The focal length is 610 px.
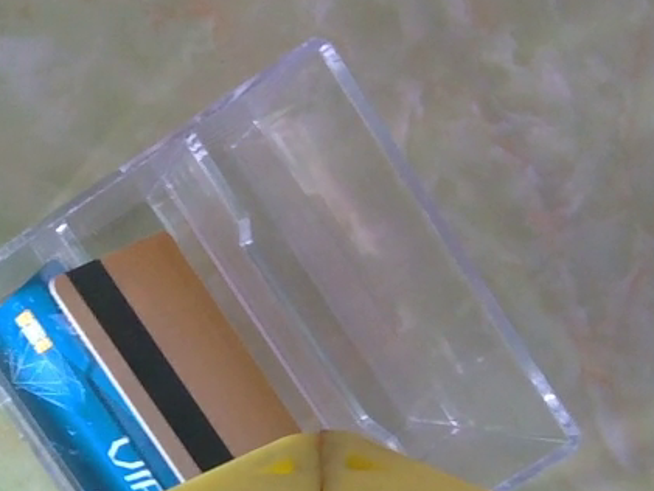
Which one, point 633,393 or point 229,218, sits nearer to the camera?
point 229,218

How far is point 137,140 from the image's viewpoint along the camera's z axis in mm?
177

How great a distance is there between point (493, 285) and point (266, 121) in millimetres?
88

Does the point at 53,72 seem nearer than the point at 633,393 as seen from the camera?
Yes

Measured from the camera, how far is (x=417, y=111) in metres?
0.19

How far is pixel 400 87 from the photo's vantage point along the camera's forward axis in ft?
0.62

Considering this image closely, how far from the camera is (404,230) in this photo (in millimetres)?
190

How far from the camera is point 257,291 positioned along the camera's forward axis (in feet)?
0.60

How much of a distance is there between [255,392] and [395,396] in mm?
58

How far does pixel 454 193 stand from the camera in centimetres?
19.3

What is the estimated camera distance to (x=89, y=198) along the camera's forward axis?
12.6 centimetres

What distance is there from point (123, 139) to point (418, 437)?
12.7cm

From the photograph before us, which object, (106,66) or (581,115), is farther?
(581,115)

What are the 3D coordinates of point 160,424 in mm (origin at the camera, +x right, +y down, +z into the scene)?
(-33, 35, 119)

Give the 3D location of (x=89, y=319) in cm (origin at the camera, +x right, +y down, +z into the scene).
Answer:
(-4.7, 1.4, 11.8)

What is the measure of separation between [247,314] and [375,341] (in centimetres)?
4.0

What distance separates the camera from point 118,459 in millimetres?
149

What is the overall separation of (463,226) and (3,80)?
5.73 inches

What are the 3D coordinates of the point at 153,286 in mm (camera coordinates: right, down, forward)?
(-40, 9, 137)

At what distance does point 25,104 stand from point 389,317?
126mm

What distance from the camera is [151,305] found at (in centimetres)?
13.4
